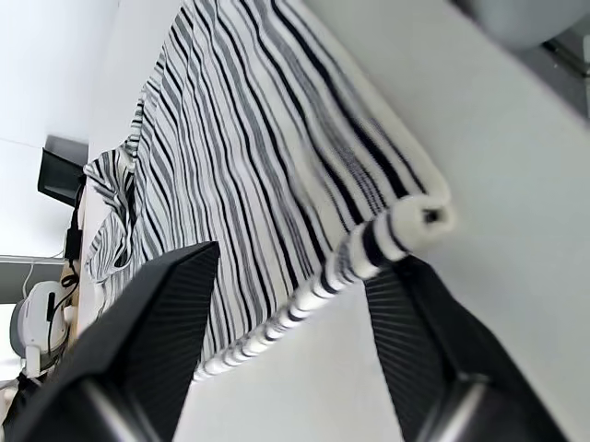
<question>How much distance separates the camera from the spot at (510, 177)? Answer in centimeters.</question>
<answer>~7.1 cm.</answer>
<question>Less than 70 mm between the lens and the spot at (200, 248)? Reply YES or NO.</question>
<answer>NO.</answer>
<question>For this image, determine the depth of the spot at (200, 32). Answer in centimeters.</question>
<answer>~22.3 cm.</answer>
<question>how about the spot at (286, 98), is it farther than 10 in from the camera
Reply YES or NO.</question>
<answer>NO.</answer>
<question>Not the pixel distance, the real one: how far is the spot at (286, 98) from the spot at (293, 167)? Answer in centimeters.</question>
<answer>~3.8 cm.</answer>
